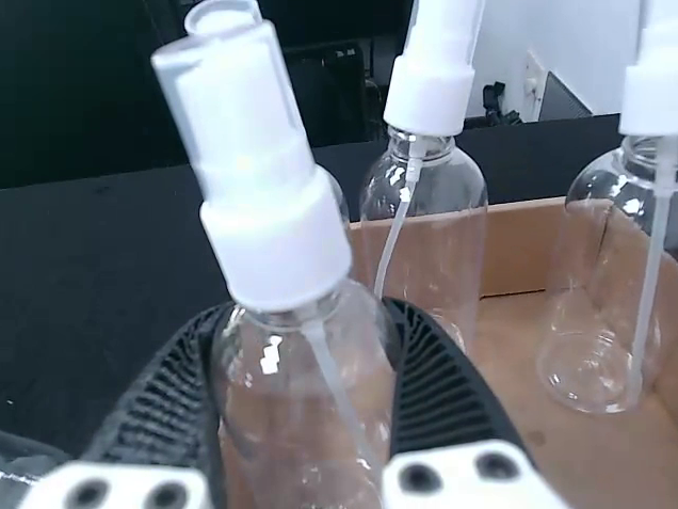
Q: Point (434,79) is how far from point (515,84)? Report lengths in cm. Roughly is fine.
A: 127 centimeters
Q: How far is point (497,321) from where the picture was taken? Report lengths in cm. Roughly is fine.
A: 21 centimeters
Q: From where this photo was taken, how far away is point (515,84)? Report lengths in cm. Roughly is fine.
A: 125 centimeters
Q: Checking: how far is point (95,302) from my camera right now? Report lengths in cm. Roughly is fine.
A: 26 centimeters
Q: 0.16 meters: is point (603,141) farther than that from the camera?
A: yes
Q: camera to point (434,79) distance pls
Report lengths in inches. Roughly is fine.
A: 5 inches
